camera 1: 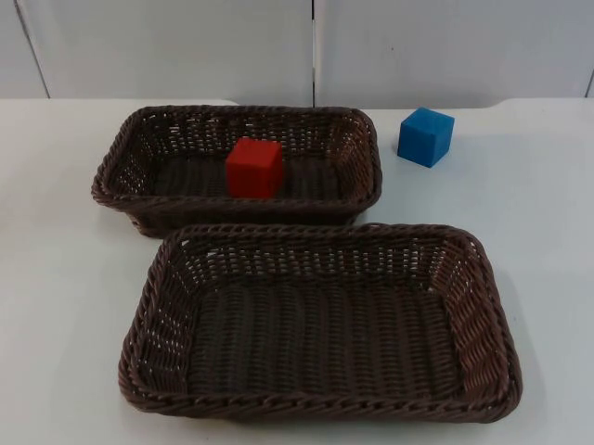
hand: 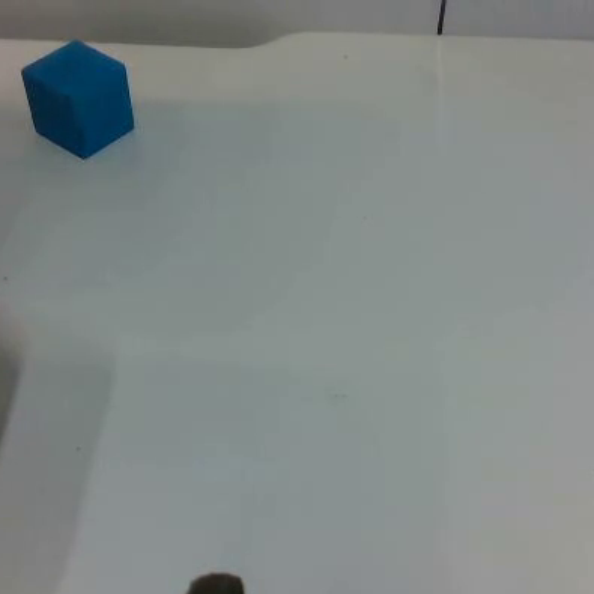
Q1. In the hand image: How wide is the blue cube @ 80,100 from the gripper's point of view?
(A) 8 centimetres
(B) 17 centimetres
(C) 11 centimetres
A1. A

